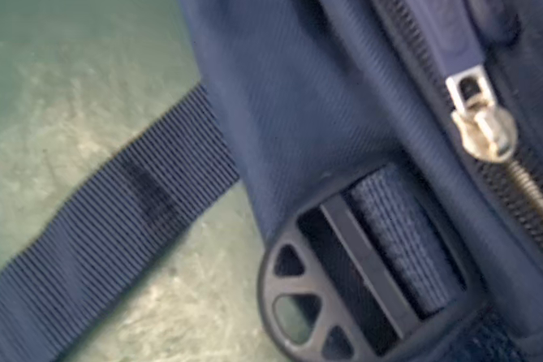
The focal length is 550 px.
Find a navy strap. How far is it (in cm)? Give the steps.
Pixel: (163, 179)
Edges: (4, 268), (81, 335)
Size in pixels = sqrt((81 - 4)^2 + (335 - 268)^2) = 102 px
Physical size: about 2.5 cm
Depth = focal length * physical size / size in pixels = 550 * 2.5 / 102 = 13.5 cm
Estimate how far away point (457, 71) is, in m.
0.09
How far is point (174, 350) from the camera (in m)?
0.13
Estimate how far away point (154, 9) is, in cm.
14.3
